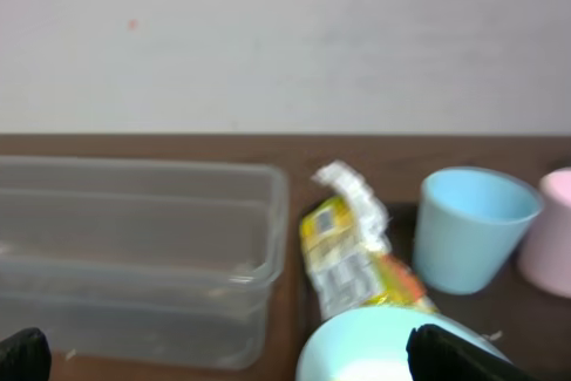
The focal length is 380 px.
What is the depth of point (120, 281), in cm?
22.2
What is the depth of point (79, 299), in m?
0.242
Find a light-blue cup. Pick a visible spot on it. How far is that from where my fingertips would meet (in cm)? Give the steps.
Where the fingertips would meet: at (226, 346), depth ≈ 9.5 cm
Light-blue cup: at (481, 205), depth ≈ 31.2 cm
Ahead = object depth - fingertip depth = 31.2 - 9.5 = 21.7 cm
Right of the fingertips ≈ 20.8 cm
Down from the fingertips ≈ -3.8 cm
Distance = sqrt(ahead^2 + right^2 + down^2) = sqrt(21.7^2 + 20.8^2 + (-3.8)^2) = 30.3 cm
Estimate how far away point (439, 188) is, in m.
0.312
